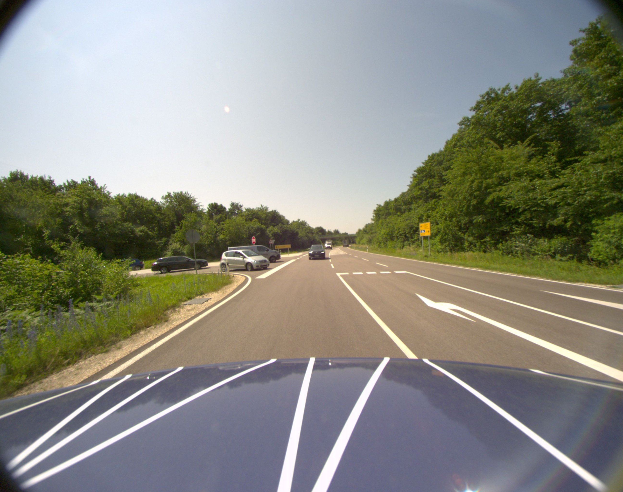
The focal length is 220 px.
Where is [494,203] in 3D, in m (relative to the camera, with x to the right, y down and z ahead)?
(14.78, -3.41, 17.75)

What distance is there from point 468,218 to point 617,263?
475 inches

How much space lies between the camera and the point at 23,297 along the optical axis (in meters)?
7.05

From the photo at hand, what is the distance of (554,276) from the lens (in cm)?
878

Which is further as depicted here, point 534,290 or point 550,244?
point 550,244

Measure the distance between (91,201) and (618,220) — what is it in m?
49.8

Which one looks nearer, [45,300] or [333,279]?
[45,300]

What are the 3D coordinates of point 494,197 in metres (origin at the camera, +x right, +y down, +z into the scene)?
(13.07, -3.50, 15.69)

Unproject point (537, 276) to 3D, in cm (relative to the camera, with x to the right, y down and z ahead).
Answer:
(990, 134, 955)

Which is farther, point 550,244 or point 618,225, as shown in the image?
point 550,244

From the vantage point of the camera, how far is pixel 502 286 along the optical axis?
7.77 meters

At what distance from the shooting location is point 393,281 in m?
9.49

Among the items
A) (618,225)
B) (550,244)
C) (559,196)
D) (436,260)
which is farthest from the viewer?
(436,260)

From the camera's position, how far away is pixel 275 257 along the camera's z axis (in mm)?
22434

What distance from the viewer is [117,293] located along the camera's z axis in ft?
27.2

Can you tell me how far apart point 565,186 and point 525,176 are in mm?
2462

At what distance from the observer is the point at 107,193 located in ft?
113

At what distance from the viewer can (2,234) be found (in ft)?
75.8

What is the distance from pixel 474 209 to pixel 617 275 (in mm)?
12611

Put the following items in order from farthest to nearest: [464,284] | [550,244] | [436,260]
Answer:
[436,260] > [550,244] > [464,284]

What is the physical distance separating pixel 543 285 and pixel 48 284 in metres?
16.1

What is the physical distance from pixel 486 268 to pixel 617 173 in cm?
664

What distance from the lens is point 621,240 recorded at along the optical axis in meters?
9.55
